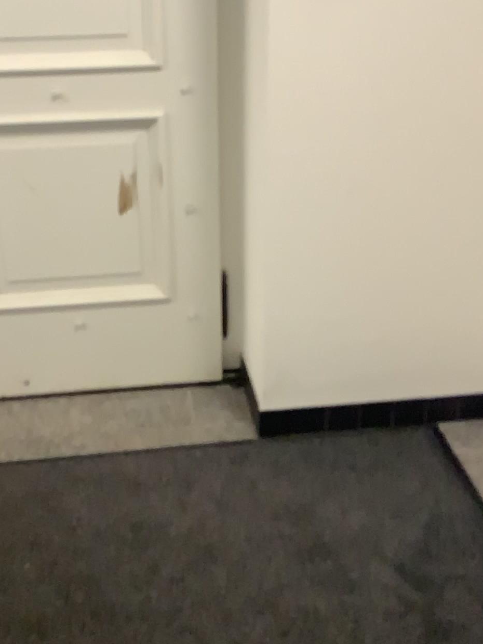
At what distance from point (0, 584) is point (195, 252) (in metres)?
1.03

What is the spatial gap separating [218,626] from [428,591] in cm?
48

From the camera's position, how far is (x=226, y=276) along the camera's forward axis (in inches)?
96.8

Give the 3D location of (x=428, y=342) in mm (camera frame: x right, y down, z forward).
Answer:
(520, 54, 2339)

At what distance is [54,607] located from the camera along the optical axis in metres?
1.86

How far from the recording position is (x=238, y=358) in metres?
2.57

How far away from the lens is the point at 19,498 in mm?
2174

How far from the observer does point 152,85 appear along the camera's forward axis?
2150 mm

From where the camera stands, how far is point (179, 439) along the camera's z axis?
7.90 ft

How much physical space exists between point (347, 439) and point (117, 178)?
983 mm

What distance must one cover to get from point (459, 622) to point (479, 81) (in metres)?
1.23

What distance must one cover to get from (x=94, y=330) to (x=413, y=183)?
1038mm

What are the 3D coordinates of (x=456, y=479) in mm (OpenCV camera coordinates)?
(565, 410, 2261)

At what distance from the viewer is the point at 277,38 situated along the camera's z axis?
6.13 ft

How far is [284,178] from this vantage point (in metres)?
2.05

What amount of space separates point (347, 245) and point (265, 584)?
850mm

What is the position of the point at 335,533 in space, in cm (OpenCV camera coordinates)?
(23, 51, 208)

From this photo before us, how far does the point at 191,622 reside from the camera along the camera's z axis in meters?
1.83
